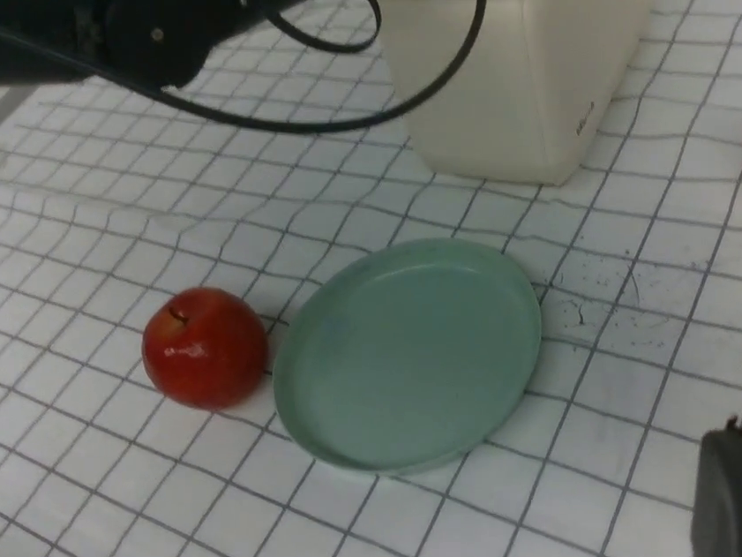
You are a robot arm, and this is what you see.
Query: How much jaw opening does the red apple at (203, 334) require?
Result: Approximately 3.3 inches.
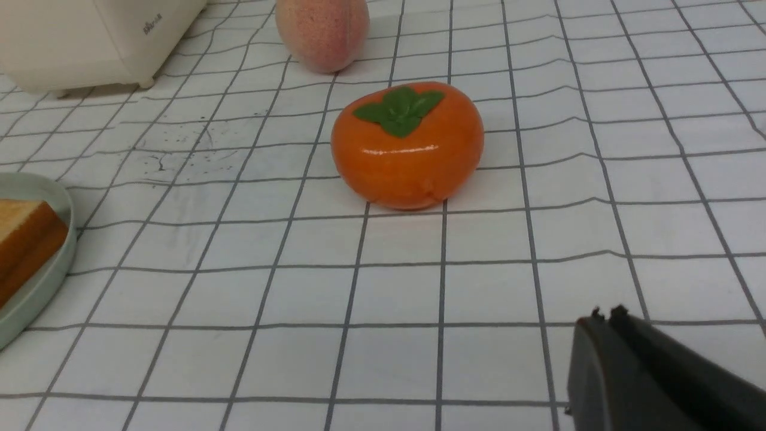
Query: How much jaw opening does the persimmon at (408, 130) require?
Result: Approximately 3.3 inches.
